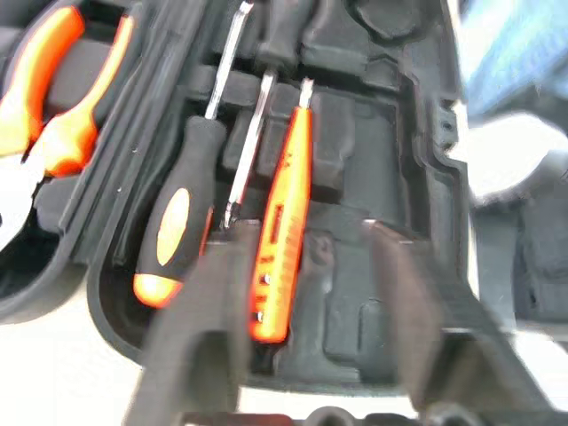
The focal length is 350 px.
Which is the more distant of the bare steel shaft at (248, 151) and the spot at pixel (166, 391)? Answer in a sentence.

I'd go with the bare steel shaft at (248, 151).

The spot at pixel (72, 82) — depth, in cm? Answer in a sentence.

It's about 16.5 cm away.

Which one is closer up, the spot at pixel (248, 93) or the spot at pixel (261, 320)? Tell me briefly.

The spot at pixel (261, 320), I think.

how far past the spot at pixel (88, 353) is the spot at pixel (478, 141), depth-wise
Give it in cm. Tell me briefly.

Approximately 24.0 cm.

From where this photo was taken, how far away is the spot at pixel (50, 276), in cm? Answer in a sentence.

I'd say 12.3 cm.

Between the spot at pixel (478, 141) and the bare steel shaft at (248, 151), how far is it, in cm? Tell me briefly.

About 31.9 cm, straight-line.

